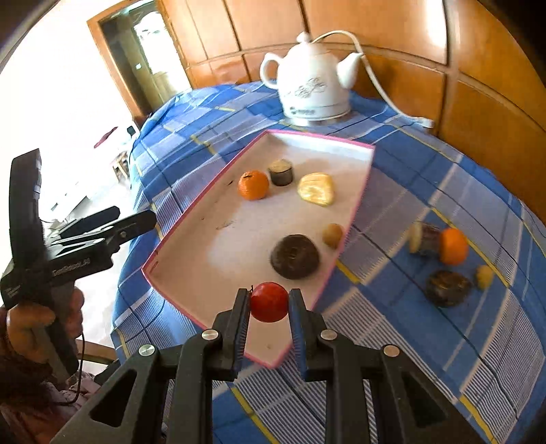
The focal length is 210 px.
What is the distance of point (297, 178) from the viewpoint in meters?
0.286

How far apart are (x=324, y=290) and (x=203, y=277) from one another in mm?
134

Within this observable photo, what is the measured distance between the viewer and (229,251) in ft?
0.792

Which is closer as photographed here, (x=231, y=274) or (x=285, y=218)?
(x=231, y=274)

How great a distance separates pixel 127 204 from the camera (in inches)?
59.36

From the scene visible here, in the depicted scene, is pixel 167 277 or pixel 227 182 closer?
pixel 167 277

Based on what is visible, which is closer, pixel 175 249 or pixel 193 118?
pixel 175 249

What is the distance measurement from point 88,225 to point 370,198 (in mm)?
349

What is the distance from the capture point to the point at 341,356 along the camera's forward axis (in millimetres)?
64

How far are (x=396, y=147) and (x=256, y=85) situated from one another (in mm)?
623

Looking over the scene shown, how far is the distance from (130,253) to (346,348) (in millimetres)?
326

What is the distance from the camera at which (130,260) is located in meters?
0.276

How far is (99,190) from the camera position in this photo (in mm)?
1826

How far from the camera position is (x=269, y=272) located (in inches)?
8.51

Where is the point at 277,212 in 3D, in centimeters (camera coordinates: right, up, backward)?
(1.1, 3.2, -25.8)

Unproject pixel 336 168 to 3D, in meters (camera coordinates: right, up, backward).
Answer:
(0.098, 0.102, -0.283)

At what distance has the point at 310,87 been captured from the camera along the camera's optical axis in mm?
308
